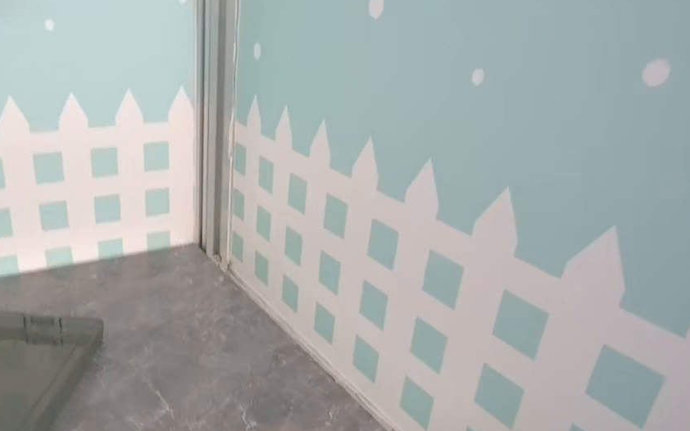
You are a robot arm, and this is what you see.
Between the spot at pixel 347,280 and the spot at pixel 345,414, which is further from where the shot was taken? the spot at pixel 347,280
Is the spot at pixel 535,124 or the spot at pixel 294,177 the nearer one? the spot at pixel 535,124
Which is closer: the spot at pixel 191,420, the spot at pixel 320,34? the spot at pixel 191,420
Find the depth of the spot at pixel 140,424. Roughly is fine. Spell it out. three hundred forty-one millimetres
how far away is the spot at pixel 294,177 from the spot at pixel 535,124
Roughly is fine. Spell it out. two hundred forty-one millimetres
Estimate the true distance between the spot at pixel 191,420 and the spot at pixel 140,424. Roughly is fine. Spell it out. thirty-five millimetres
